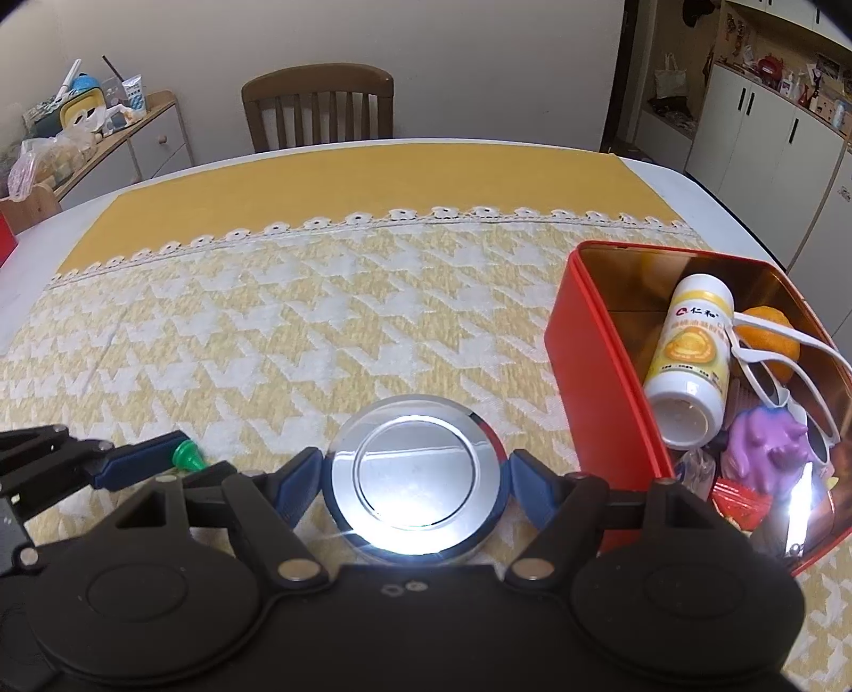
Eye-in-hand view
- As a shutter curtain closes across the frame starting from the left, which is hidden last, the white bottle seen at column 687, row 373 or the silver lid?
= the white bottle
- Sliding the silver lid toward the purple toy? Push it left or right, as the camera sees it?
= right
- Suppose I mirror this picture across its horizontal axis. Would the purple toy then appear on the left or right?
= right
